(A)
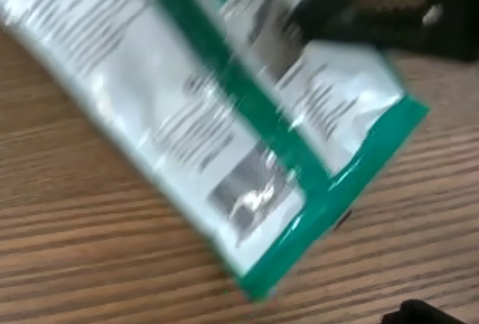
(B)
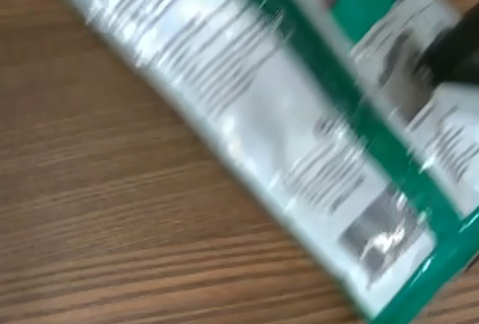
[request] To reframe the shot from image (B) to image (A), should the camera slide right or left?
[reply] Right.
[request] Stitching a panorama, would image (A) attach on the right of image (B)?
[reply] Yes.
